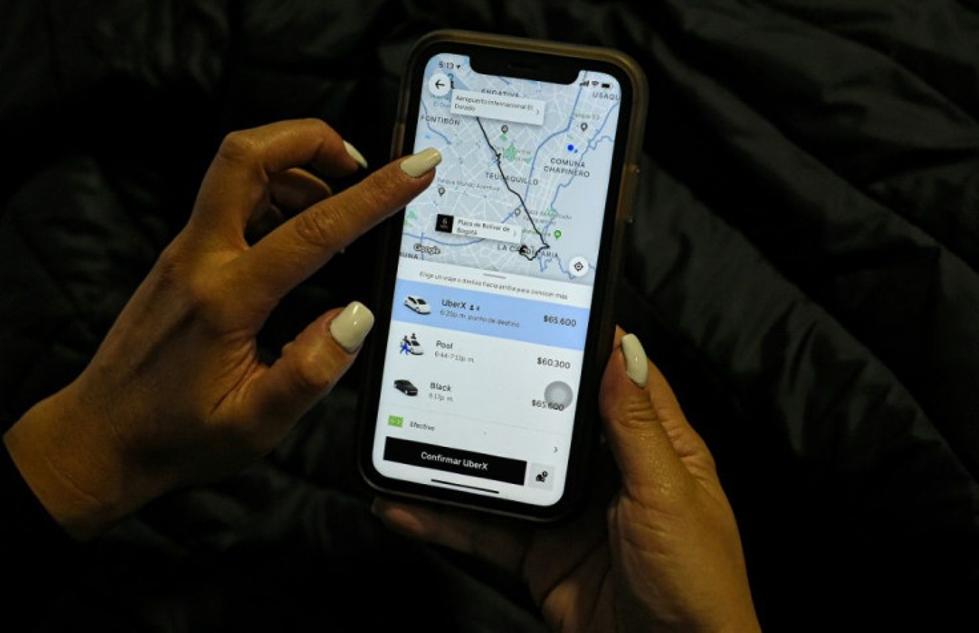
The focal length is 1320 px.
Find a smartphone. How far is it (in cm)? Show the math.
Location: (502, 274)
Opposite edges: (466, 506), (538, 43)
Apparent size = √((538 − 466)² + (506 − 43)²) = 469 px
Physical size ≈ 14.3 cm
Depth = focal length × physical size / apparent size = 1320 × 14.3 / 469 = 40.2 cm
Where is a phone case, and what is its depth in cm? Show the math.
Location: (615, 249)
Opposite edges: (519, 516), (543, 41)
Apparent size = √((543 − 519)² + (516 − 41)²) = 476 px
Physical size ≈ 14.4 cm
Depth = focal length × physical size / apparent size = 1320 × 14.4 / 476 = 39.9 cm
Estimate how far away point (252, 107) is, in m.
0.432
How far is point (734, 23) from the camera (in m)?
0.416
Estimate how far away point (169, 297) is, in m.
0.382
